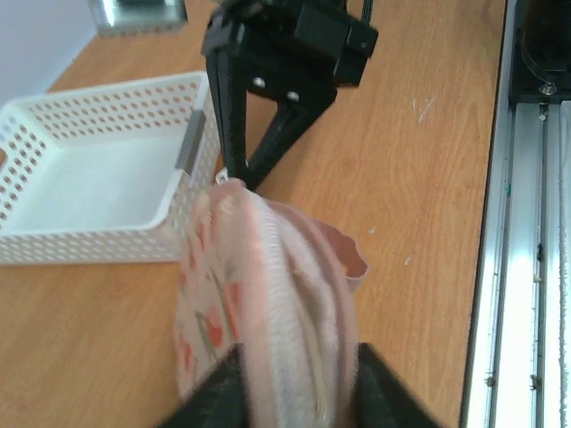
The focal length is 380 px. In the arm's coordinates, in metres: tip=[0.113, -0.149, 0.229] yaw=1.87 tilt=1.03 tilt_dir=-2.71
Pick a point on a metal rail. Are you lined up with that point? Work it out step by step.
Metal rail: at (534, 290)
Where the gripper would land if it went straight down: (301, 363)
Gap right in the picture ≈ 0.147 m
Gap up in the picture ≈ 0.102 m
Picture right, in the arm's axes = (cos(yaw), sin(yaw)) = (cos(1.87), sin(1.87)) = (-0.295, 0.956)
Picture up, in the arm's axes = (-sin(yaw), cos(yaw)) = (-0.956, -0.295)
Move = gap right × picture right + gap up × picture up = 0.147 × (-0.295, 0.956) + 0.102 × (-0.956, -0.295) = (-0.141, 0.110) m
Target = tip + move = (0.113, -0.149) + (-0.141, 0.110) = (-0.028, -0.039) m
Length of the move = √((-0.141)² + 0.110²) = 0.179 m
Lined up (within 0.02 m)? 0.179 ≥ 0.02, so no
